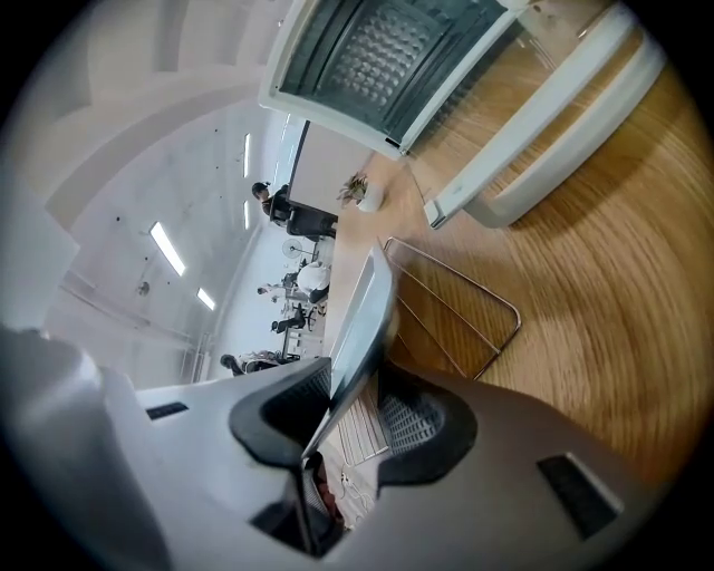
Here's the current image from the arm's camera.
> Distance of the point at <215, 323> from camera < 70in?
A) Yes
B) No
B)
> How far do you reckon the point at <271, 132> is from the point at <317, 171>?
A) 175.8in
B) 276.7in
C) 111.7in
A)
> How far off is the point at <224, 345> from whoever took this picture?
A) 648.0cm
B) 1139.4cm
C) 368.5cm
C)
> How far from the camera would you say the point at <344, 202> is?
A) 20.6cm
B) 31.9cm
B)
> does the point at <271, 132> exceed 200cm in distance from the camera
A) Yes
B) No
A)
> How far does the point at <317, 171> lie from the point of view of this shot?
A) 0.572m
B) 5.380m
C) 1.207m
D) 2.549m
A)
